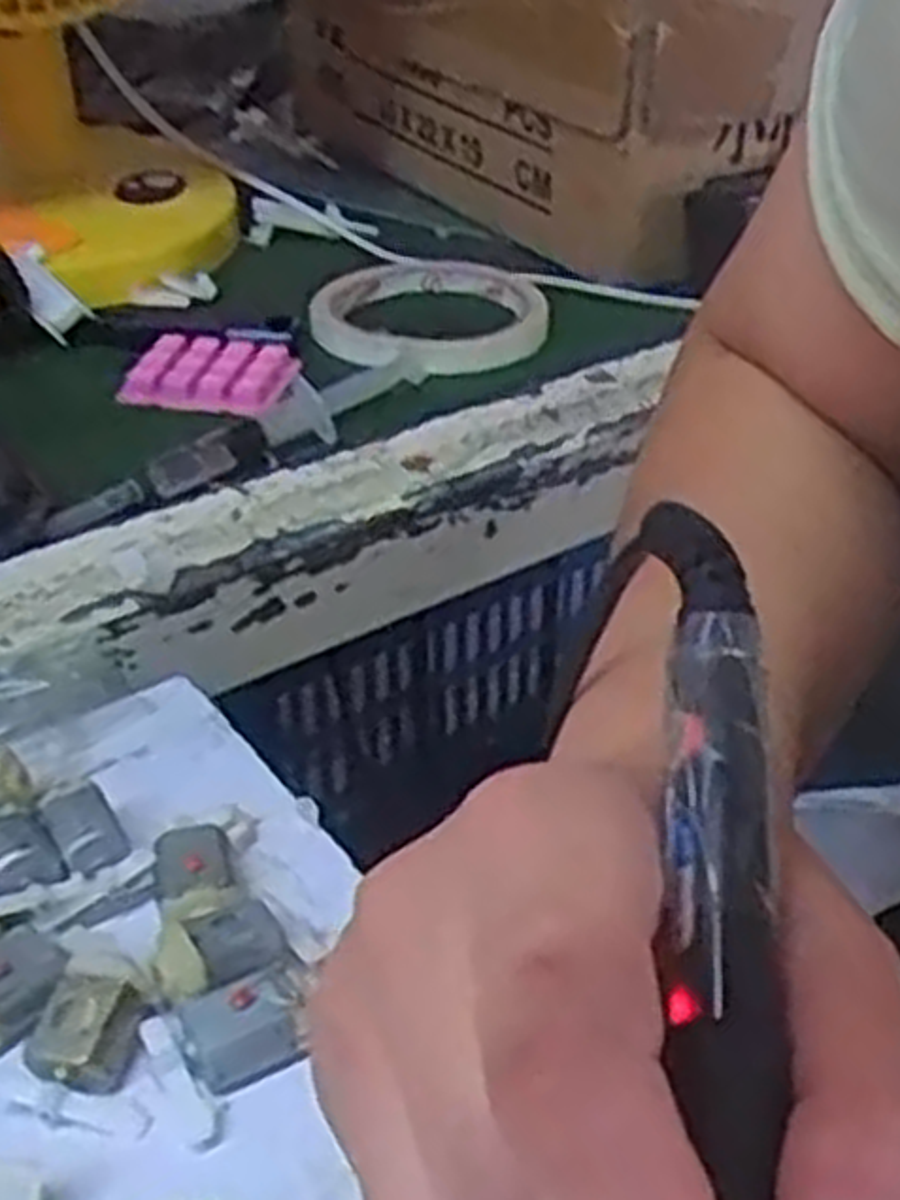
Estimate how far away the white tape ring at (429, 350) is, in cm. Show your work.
Edges: (308, 319), (550, 319)
Physical span ≈ 10.3 cm
Span in the image = 550 − 308 = 242 px
Focal length ≈ 1450 px
Distance = focal length × physical span / span in the image = 1450 × 10.3 / 242 = 61.7 cm
